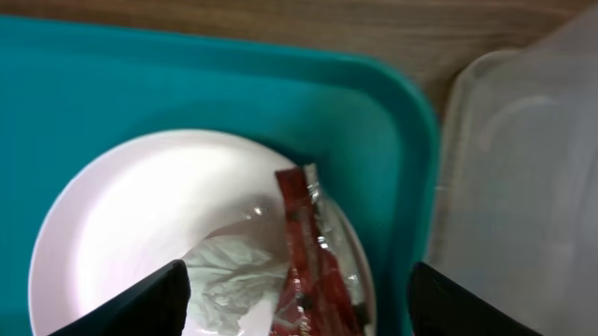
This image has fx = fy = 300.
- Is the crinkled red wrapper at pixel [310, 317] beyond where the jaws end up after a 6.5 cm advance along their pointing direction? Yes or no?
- No.
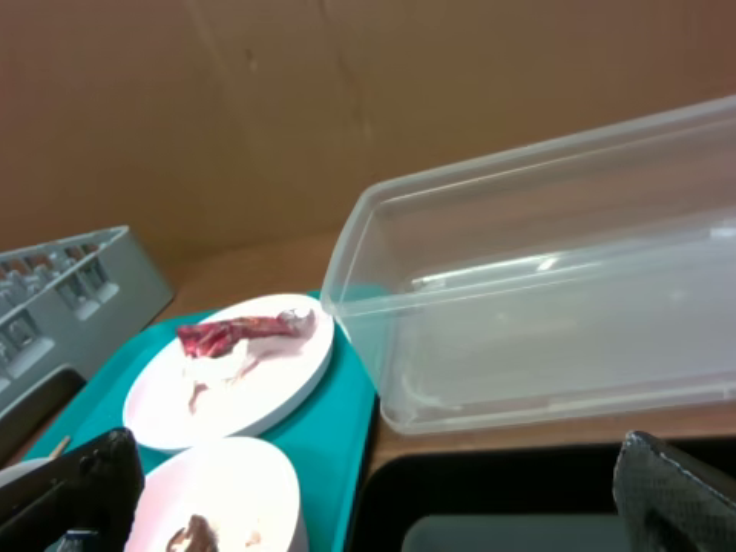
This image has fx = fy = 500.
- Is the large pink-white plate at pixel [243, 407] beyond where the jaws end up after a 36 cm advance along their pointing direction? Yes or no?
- No.
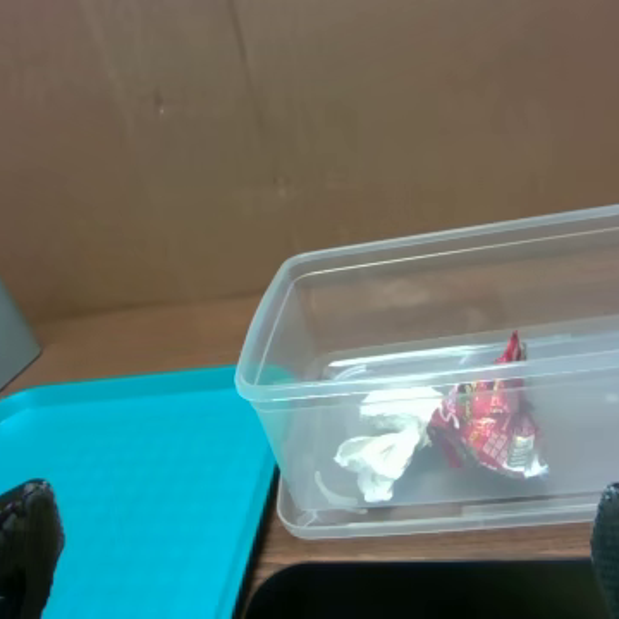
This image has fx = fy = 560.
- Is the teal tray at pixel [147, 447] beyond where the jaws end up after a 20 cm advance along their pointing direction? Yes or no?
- Yes.
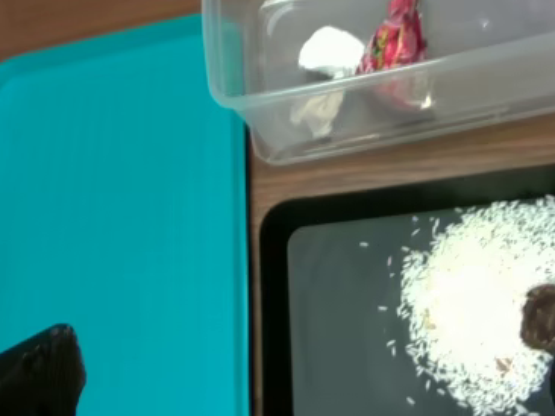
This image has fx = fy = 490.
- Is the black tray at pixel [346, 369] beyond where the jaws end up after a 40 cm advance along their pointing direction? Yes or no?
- No.
